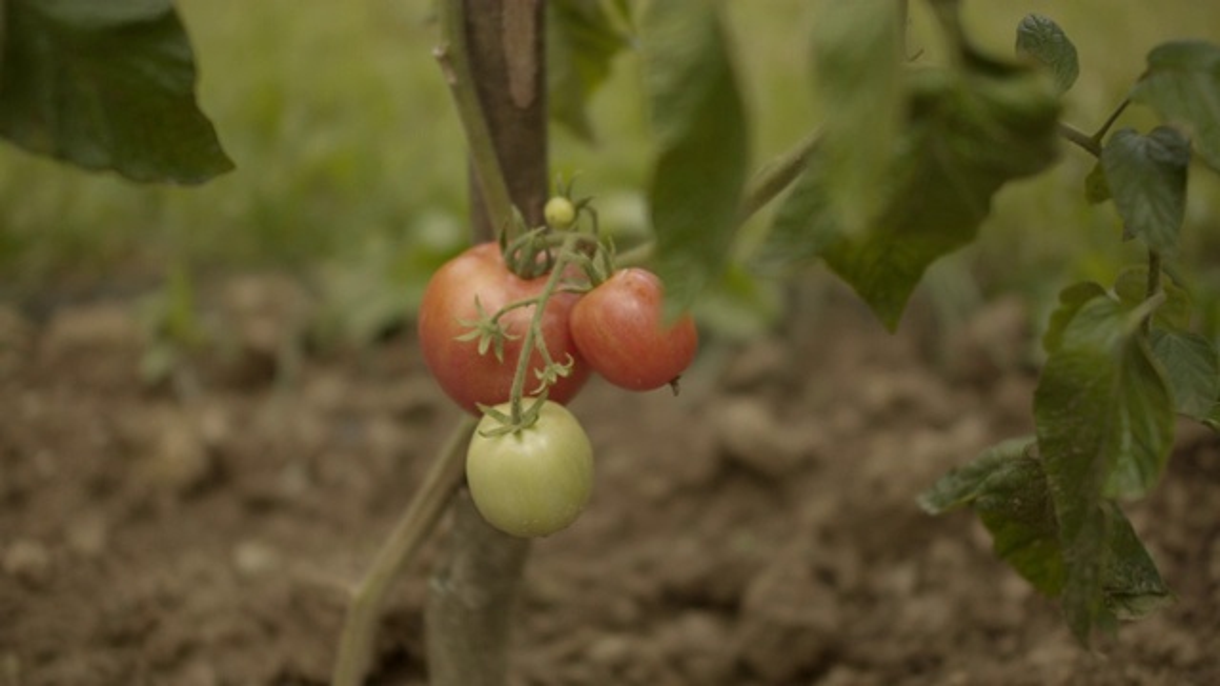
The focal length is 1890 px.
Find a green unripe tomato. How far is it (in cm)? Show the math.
Position in the image: (530, 473)
Edges: (477, 507), (586, 435)
Apparent size = √((586 - 477)² + (507 - 435)²) = 131 px
Actual size ≈ 5.3 cm
Depth = focal length × actual size / apparent size = 1890 × 5.3 / 131 = 76.5 cm
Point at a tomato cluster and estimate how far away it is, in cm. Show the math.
Position in the image: (574, 349)
Edges: (498, 524), (567, 208)
Apparent size = √((567 - 498)² + (524 - 208)²) = 323 px
Actual size ≈ 13.4 cm
Depth = focal length × actual size / apparent size = 1890 × 13.4 / 323 = 78.4 cm
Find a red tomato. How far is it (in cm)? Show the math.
Position in the image: (492, 296)
Edges: (429, 281), (574, 395)
Apparent size = √((574 - 429)² + (395 - 281)²) = 184 px
Actual size ≈ 7.9 cm
Depth = focal length × actual size / apparent size = 1890 × 7.9 / 184 = 81.1 cm
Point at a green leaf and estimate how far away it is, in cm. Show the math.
Position in the image: (1098, 441)
Edges: (1083, 639), (1110, 300)
Apparent size = √((1110 - 1083)² + (639 - 300)²) = 340 px
Actual size ≈ 13.2 cm
Depth = focal length × actual size / apparent size = 1890 × 13.2 / 340 = 73.4 cm
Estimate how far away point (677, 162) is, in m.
0.661
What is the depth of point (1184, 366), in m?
0.764
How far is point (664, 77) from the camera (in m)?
0.656
